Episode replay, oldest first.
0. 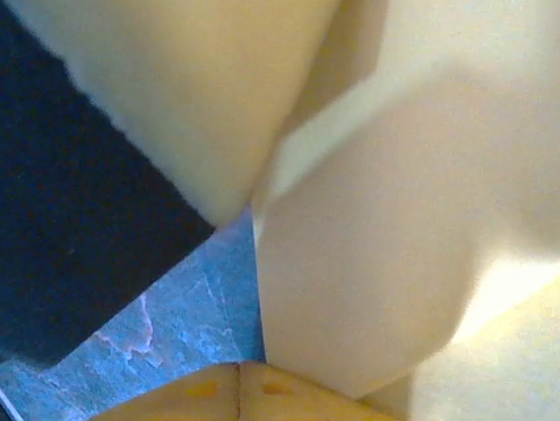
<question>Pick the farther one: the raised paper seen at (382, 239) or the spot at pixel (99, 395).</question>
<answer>the spot at pixel (99, 395)</answer>
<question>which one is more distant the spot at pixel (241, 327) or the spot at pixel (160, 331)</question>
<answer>the spot at pixel (160, 331)</answer>
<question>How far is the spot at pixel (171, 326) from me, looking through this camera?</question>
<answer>11.5 centimeters</answer>
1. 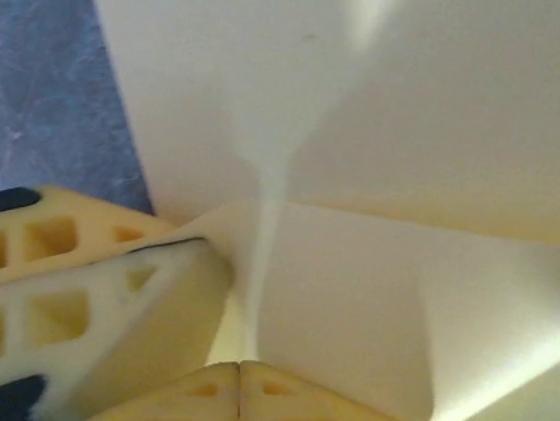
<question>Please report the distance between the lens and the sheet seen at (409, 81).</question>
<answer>6.6 centimeters</answer>
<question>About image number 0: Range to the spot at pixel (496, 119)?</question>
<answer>5.4 centimeters</answer>
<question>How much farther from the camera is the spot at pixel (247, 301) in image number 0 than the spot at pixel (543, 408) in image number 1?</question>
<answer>2.6 centimeters</answer>
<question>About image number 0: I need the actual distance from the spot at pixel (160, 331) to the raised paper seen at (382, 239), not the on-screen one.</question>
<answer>7.0 centimeters</answer>
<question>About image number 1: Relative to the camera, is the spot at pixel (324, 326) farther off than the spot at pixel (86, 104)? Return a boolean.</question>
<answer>false</answer>
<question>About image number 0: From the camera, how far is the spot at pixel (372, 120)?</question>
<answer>6.4 centimeters</answer>
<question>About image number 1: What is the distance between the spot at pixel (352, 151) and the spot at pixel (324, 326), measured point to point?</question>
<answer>2.9 centimeters</answer>
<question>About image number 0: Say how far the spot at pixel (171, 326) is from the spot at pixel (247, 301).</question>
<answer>3.1 centimeters</answer>
